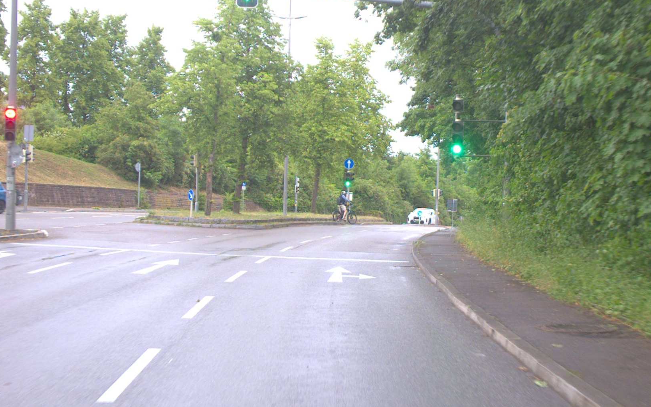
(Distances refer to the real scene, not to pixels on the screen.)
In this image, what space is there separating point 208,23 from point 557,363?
45233 mm

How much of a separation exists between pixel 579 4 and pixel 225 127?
3939 cm

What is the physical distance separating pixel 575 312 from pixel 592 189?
20.7ft

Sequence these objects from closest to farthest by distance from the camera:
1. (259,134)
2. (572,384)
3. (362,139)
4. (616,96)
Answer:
(572,384), (616,96), (259,134), (362,139)

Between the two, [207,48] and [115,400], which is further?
[207,48]

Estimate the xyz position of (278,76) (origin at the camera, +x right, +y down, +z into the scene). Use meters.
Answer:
(-1.95, -5.16, 55.81)

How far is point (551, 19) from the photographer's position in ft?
59.6

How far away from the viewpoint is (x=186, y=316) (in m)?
15.5

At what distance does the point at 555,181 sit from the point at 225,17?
1282 inches

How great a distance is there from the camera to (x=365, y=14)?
34223 millimetres

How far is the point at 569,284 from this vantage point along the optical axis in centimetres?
1799

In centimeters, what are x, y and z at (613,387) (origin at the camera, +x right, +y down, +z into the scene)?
(210, 133, 999)

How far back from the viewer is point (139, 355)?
12203 mm

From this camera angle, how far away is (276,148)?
60.8 m

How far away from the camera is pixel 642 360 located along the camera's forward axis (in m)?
11.6

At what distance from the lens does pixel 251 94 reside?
5601cm

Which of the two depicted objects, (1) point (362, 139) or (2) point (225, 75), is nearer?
(2) point (225, 75)

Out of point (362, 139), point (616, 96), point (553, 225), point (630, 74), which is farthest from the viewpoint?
point (362, 139)

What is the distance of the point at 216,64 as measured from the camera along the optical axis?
54090mm

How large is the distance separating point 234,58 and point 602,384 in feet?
154

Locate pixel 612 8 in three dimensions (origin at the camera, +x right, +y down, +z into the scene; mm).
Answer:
(3602, -2429, 17187)

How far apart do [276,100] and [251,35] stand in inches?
123

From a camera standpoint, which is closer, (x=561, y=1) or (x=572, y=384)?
(x=572, y=384)
